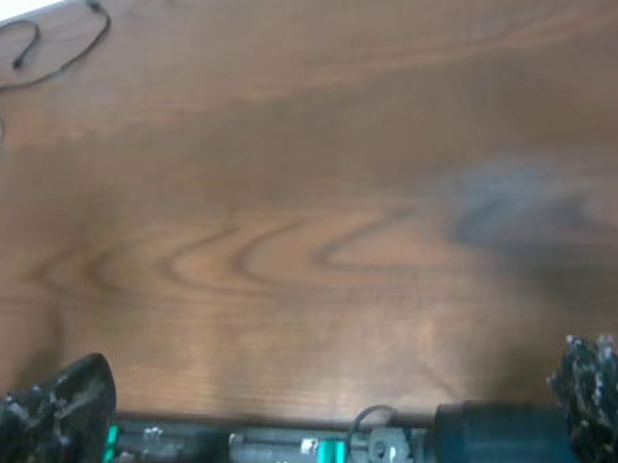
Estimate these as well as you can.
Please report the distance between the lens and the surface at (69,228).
Looks like 23.9 in.
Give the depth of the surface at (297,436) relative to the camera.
Approximately 15.2 in.
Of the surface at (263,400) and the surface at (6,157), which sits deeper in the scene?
That's the surface at (6,157).
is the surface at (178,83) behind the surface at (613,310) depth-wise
yes
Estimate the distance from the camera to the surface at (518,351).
14.2 in or so.
